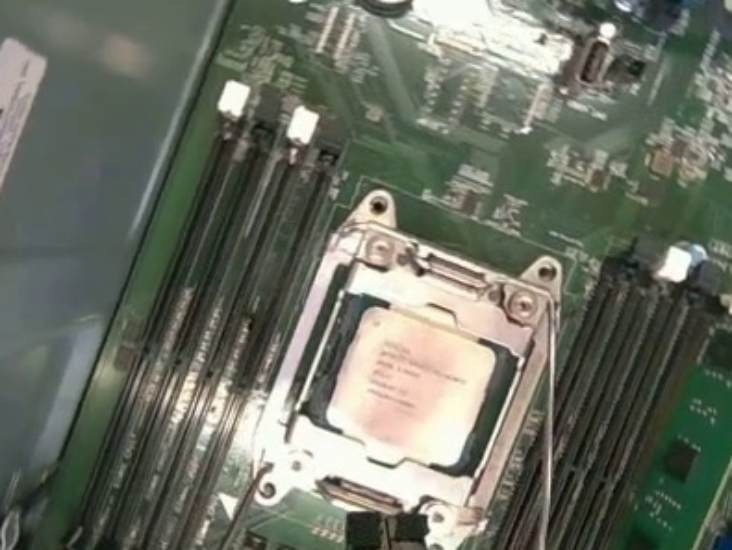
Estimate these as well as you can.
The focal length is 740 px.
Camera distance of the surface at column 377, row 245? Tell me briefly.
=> 21.9 cm.
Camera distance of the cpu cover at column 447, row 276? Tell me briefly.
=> 22.1 cm.
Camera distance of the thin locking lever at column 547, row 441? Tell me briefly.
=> 22.8 cm.
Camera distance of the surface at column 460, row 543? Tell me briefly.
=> 23.1 cm.
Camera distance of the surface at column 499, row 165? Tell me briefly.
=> 22.7 cm.
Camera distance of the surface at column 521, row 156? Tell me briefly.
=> 22.7 cm.
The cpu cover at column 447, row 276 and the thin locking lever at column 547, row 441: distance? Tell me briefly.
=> Roughly 6.0 cm.
